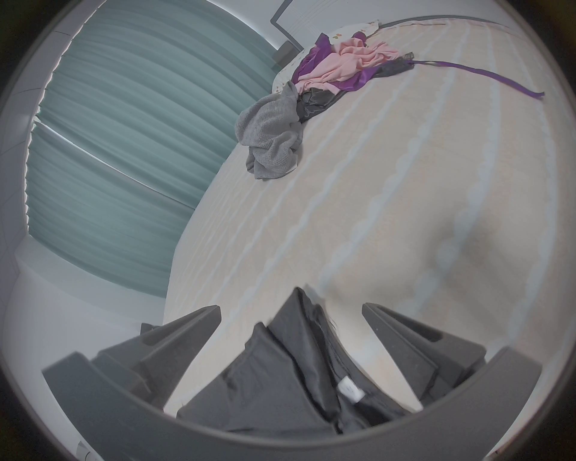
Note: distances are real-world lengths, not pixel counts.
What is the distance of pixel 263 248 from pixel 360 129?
23.4 cm

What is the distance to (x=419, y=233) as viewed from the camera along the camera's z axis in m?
0.102

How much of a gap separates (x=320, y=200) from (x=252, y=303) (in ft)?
0.565

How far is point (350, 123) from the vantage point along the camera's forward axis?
0.699 ft

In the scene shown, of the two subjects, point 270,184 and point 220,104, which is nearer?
point 270,184

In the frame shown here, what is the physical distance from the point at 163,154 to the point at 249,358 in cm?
161.9

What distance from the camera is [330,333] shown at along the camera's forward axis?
0.389 ft

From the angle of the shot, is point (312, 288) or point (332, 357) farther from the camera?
point (312, 288)

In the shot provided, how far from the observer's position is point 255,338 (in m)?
0.164

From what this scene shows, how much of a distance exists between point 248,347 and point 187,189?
1.591 metres

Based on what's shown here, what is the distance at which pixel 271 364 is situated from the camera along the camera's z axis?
137 millimetres

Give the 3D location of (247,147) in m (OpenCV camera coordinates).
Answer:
(-0.189, -0.384, 0.657)

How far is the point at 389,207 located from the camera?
12.9 centimetres

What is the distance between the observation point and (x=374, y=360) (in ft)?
0.287

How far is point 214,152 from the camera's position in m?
1.251

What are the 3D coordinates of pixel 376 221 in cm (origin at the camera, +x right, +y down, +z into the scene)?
(8.3, -0.9, 13.4)

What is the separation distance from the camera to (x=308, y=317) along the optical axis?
0.133m

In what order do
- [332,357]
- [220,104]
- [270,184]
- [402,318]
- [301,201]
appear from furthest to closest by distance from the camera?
[220,104], [270,184], [301,201], [332,357], [402,318]

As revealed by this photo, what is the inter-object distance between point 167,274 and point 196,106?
6.774 feet

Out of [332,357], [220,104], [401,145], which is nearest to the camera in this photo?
[332,357]

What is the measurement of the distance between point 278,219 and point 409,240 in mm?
180

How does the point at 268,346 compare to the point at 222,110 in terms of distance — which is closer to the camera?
the point at 268,346

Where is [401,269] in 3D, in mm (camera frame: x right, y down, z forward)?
(89, 31, 104)
